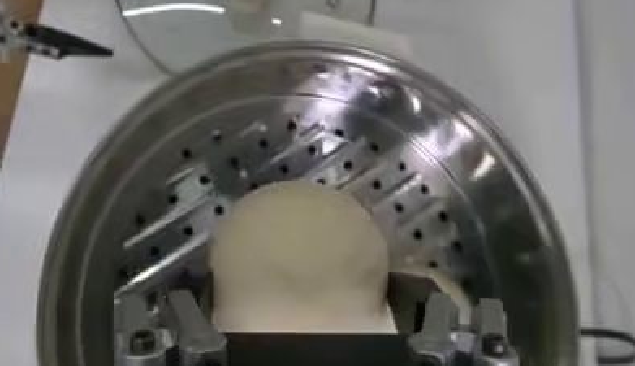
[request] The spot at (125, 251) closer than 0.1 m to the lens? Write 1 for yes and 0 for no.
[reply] 0
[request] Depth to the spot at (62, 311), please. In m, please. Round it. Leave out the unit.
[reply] 0.27
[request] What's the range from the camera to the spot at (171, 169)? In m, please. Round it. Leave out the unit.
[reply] 0.34
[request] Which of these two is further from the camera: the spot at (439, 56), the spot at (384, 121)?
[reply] spot at (439, 56)
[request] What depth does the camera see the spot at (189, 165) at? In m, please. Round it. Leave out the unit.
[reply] 0.34
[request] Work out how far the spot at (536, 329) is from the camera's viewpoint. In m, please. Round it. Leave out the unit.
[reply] 0.31
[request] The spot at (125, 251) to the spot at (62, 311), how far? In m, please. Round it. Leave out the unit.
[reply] 0.06
